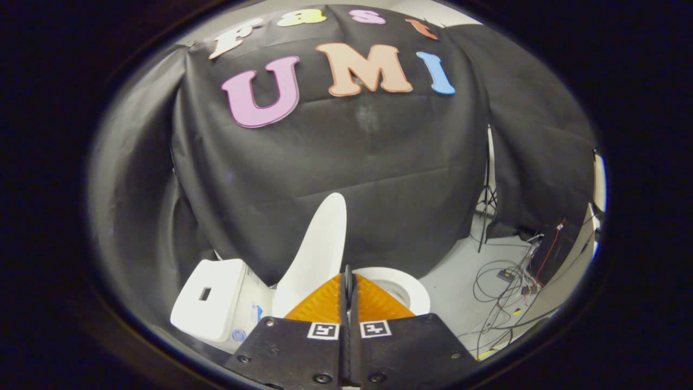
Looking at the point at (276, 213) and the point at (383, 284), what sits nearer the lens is the point at (383, 284).
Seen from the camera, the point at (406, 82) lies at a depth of 51.4 cm.
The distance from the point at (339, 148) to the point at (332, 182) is 13.6 cm.
